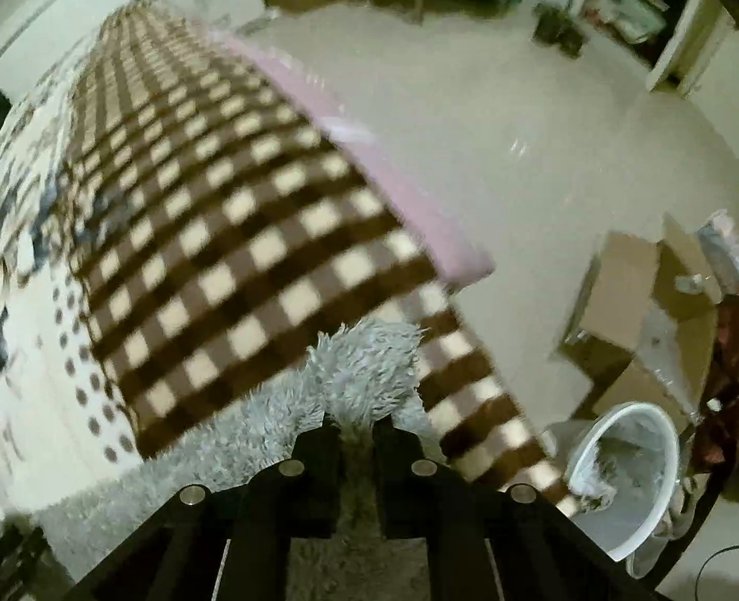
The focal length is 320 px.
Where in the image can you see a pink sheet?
(411,212)

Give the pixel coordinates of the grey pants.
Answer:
[364,369]

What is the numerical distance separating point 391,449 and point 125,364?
0.177 m

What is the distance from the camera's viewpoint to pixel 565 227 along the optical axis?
548mm

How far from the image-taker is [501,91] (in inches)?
25.99

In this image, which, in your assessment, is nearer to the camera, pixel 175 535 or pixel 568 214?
pixel 175 535

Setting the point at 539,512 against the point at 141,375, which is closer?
the point at 539,512

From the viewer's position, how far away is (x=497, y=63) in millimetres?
700

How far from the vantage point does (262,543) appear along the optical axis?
47 millimetres

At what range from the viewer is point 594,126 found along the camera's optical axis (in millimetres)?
640

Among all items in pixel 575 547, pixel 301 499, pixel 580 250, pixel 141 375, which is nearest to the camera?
pixel 575 547

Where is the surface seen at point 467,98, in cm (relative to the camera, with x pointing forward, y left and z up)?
(64.4, -24.2, 49.7)

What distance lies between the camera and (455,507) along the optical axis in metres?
0.059

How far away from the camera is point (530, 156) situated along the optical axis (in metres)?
0.596

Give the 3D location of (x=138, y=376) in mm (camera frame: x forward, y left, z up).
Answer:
(156, 142, -45)

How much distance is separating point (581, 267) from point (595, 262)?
0.045 m

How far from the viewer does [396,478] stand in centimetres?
7.4

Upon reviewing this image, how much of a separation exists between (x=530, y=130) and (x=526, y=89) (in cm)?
18.9

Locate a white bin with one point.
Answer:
[626,479]

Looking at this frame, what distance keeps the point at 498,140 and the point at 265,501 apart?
0.745 meters
